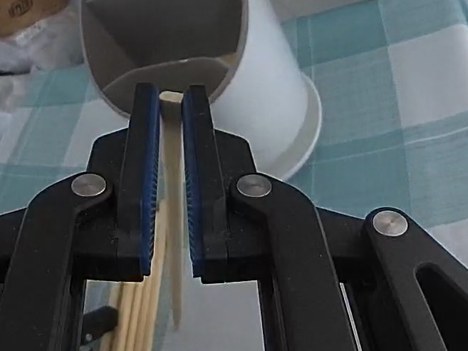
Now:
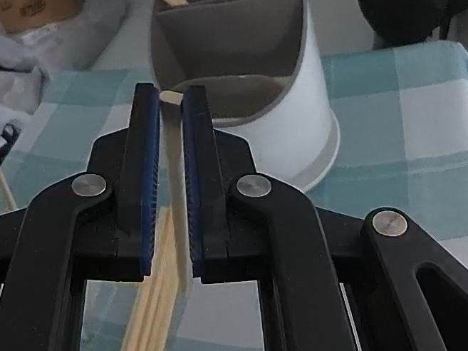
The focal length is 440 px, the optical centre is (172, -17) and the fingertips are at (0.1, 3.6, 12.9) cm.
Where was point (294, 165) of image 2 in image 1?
[273, 147]
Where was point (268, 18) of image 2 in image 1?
out of view
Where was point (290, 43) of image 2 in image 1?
[231, 13]
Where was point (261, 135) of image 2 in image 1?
[228, 117]
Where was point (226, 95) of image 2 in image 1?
[182, 78]
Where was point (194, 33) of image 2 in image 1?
[131, 15]
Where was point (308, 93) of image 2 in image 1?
[269, 65]
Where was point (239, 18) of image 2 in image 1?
out of view
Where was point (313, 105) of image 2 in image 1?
[280, 78]
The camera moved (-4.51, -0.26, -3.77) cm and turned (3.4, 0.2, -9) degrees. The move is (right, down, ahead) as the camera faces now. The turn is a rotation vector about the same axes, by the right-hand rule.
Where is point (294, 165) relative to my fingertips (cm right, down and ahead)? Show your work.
Same point in image 1: (273, 147)
Lens distortion: too large to triangulate
Depth by eye ≈ 27.4 cm
Right of the camera ≈ 8.3 cm
Down from the camera ≈ 12.4 cm
From the fingertips = (right, down, depth) − fingertips = (8.3, 12.4, 27.4) − (0.1, 3.6, 12.9) = (8.2, 8.8, 14.5) cm
Between the fingers? no
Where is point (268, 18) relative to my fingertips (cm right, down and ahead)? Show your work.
Same point in image 1: out of view, so can't triangulate
Depth by eye ≈ 28.0 cm
Right of the camera = (x − centre x) × depth / focal length = (268 − 172) × 28.0 / 440 = 6.1 cm
Down from the camera = (y − centre y) × depth / focal length = (18 − (-17)) × 28.0 / 440 = 2.2 cm
From the fingertips = (right, down, depth) − fingertips = (6.1, 2.2, 28.0) − (0.1, 3.6, 12.9) = (6.0, -1.4, 15.1) cm
Between the fingers? no
